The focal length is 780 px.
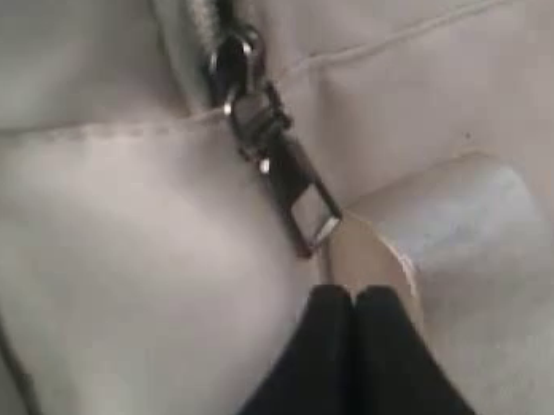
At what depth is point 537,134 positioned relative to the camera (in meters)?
0.211

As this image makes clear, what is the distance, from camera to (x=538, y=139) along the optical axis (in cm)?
21.2

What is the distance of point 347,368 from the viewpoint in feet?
0.307

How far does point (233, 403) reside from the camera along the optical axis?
0.173m

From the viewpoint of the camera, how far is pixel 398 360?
0.093m

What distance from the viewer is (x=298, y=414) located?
0.273 feet

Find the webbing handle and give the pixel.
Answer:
(475, 266)

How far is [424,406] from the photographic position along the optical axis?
0.084 meters

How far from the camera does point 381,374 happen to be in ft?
0.298
